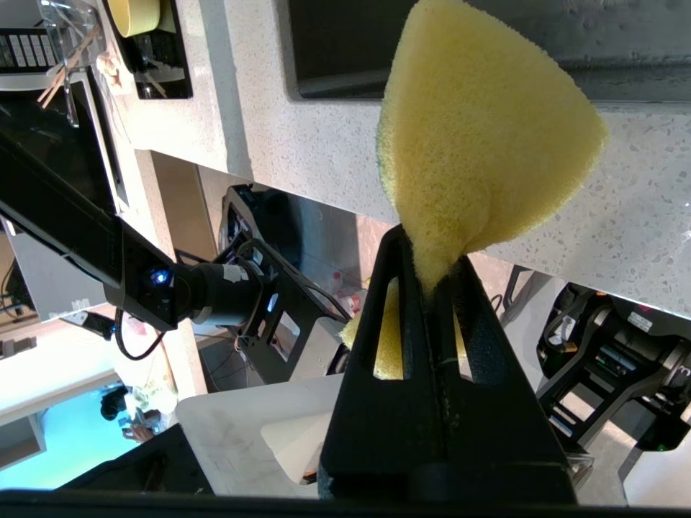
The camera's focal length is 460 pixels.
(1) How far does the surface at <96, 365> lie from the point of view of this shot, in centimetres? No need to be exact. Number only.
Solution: 334
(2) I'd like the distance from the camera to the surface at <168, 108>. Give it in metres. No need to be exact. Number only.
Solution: 0.82
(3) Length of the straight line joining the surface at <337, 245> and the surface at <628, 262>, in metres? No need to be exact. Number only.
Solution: 1.89
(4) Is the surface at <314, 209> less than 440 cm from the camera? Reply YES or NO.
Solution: YES.
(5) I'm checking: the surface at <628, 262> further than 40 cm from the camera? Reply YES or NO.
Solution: NO.
